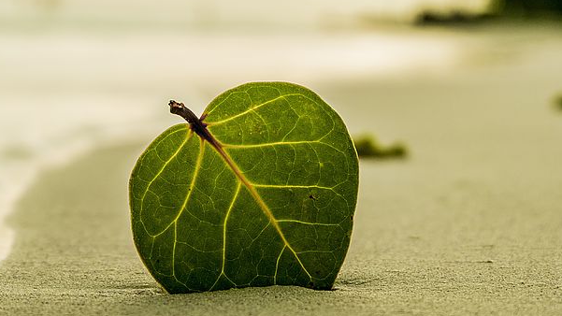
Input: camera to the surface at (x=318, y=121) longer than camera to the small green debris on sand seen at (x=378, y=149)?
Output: No
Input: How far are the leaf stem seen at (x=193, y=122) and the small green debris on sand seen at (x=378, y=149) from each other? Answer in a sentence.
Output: They're about 58.3cm apart.
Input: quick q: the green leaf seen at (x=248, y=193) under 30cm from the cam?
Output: No
